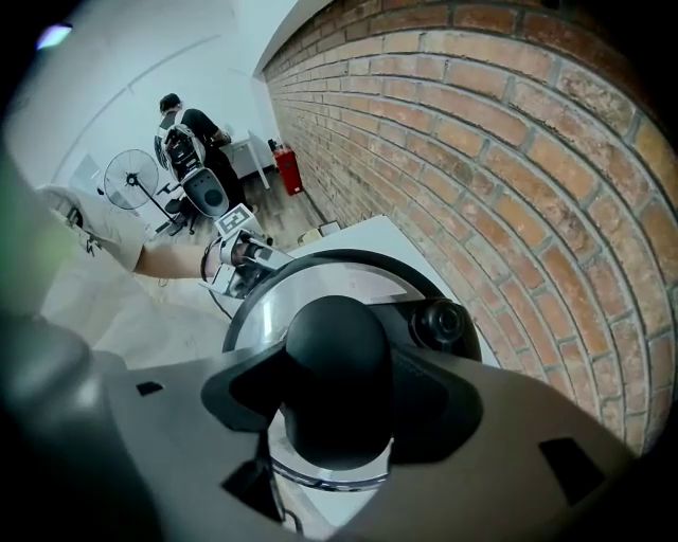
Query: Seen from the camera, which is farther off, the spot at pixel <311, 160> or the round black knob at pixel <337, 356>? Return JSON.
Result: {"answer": "spot at pixel <311, 160>"}
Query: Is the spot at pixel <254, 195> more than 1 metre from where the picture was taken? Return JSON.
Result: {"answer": true}
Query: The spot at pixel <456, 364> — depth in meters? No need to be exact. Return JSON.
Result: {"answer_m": 0.06}
